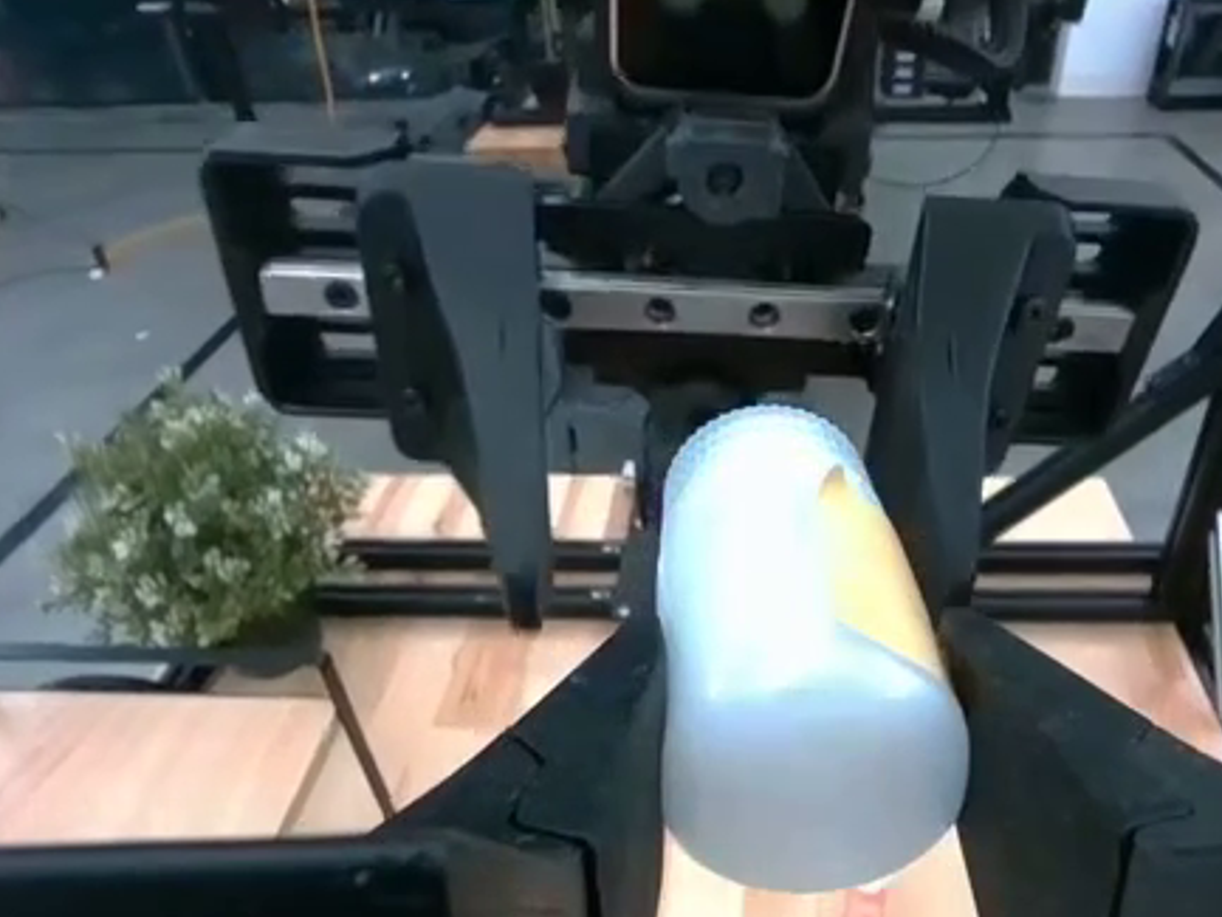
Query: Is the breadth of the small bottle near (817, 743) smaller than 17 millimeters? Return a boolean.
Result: false
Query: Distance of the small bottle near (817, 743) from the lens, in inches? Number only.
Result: 3.4
